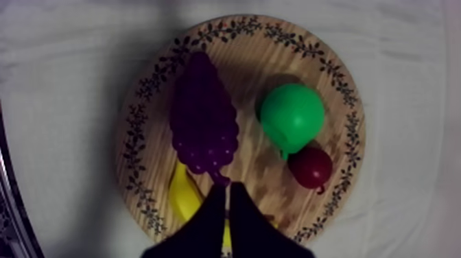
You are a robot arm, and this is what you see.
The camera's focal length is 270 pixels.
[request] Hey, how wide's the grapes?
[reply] 59 mm
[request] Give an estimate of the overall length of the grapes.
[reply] 111 mm
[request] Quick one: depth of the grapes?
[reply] 229 mm
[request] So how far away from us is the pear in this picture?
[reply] 243 mm
